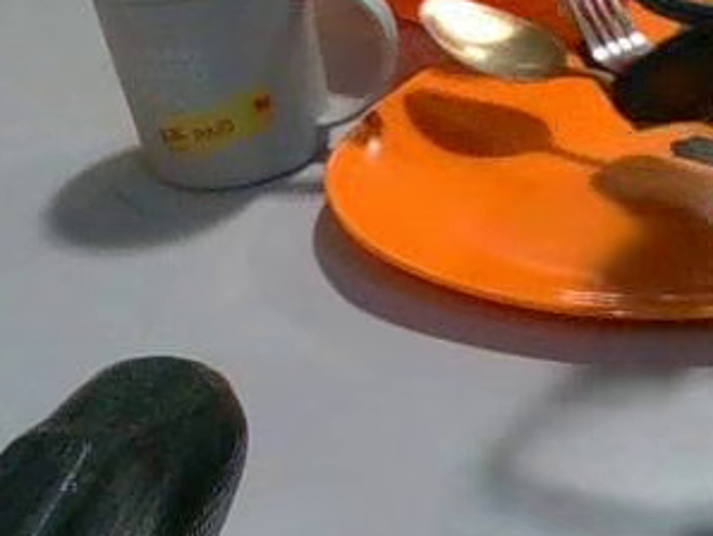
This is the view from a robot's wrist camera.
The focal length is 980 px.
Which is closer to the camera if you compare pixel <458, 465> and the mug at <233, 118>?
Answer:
Pixel <458, 465>.
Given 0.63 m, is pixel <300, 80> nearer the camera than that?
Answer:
yes
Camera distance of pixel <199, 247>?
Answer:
Somewhere near 0.341 m.
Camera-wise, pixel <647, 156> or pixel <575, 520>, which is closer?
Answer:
Looks like pixel <575, 520>.
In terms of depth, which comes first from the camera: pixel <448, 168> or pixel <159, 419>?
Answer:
Pixel <159, 419> is closer to the camera.
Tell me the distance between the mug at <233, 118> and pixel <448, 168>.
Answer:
Somewhere around 0.079 m.
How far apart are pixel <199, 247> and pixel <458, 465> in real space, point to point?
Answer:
Close to 0.140 m.
